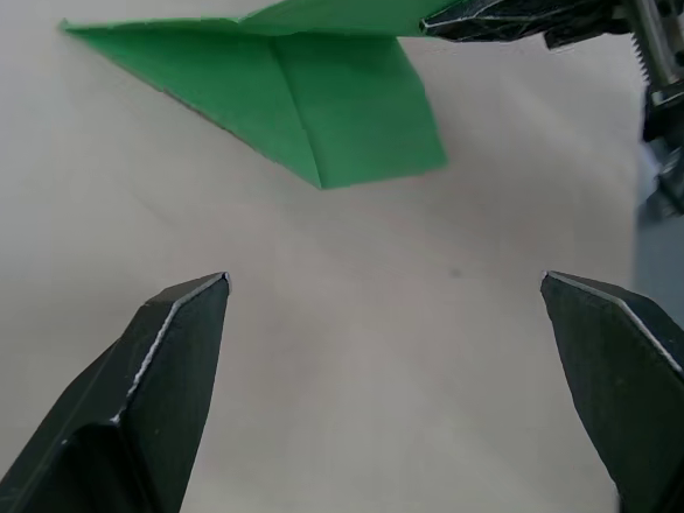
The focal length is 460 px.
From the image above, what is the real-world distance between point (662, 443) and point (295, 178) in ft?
0.489

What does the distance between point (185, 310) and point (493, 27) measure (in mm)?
157

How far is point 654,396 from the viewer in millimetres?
64

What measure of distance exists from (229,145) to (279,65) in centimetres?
4.6

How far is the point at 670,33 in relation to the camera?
163 millimetres

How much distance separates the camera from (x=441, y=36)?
0.574 feet

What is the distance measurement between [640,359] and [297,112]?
16.1 cm

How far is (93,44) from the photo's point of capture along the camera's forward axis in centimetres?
16.4

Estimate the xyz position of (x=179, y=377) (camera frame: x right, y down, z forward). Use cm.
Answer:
(-2.5, 1.9, 7.1)

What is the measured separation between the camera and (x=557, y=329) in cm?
9.4

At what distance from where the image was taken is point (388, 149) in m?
0.215

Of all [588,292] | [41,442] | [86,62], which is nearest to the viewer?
[41,442]

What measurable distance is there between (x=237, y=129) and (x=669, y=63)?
0.163 meters

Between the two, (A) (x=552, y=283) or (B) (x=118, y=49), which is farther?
(B) (x=118, y=49)

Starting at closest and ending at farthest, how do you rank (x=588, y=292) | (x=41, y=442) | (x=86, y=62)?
(x=41, y=442)
(x=588, y=292)
(x=86, y=62)

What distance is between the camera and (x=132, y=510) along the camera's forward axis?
6.2 cm

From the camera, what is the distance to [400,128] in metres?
0.226

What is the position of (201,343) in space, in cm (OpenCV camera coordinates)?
(-2.5, 1.6, 8.2)

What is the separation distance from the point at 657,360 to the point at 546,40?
0.537ft

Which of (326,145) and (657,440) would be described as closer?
(657,440)

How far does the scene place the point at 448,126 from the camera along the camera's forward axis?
0.248 metres

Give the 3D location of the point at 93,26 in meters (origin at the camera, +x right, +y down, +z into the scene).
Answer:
(-0.090, -0.083, 0.166)

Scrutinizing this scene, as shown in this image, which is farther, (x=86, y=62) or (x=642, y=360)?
(x=86, y=62)
